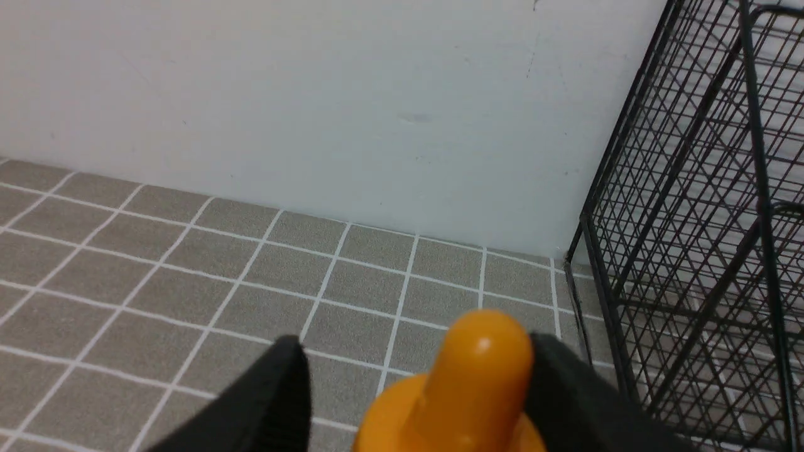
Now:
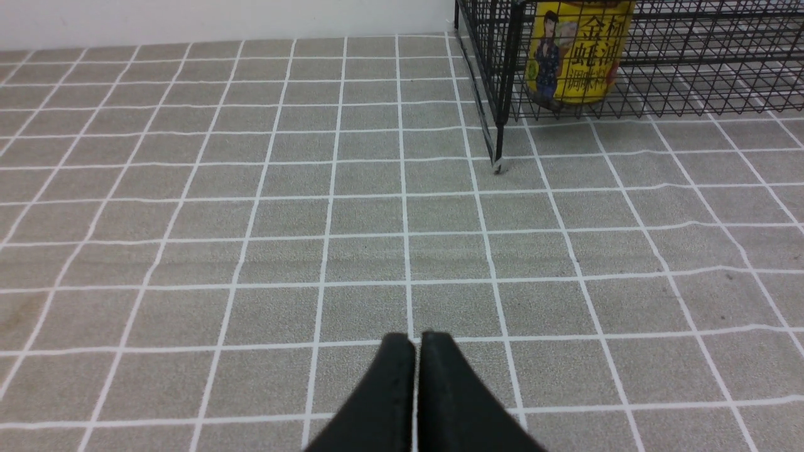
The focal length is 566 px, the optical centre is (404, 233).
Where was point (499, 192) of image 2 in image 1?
out of view
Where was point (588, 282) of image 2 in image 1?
out of view
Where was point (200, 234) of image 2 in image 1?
out of view
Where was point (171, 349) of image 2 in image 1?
out of view
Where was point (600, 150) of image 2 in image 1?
out of view
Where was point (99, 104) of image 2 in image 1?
[39, 282]
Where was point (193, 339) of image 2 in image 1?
out of view
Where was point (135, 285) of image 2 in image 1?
out of view
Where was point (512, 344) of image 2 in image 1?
out of view
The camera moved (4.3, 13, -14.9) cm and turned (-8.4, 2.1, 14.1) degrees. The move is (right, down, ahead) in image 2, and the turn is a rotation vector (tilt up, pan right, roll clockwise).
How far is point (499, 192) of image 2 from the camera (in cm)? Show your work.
Same point in image 1: out of view, so can't triangulate
Depth by eye ≈ 36.6 cm
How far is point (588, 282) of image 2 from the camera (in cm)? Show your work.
Same point in image 1: out of view, so can't triangulate
Depth by eye ≈ 30.8 cm
